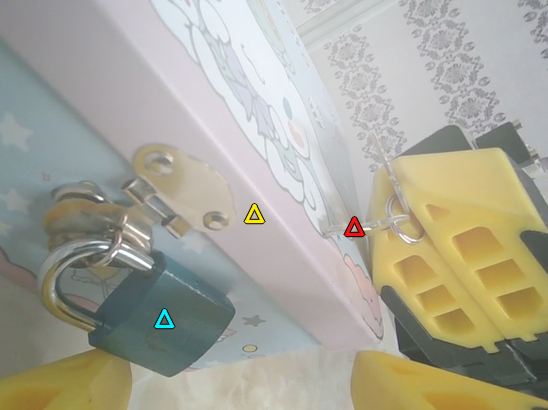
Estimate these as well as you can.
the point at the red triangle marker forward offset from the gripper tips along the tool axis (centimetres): 2.6
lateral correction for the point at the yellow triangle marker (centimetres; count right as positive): +0.2
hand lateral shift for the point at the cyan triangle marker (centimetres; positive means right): -1.7
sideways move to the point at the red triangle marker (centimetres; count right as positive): +3.2
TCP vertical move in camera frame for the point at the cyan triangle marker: up
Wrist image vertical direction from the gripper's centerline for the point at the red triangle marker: up
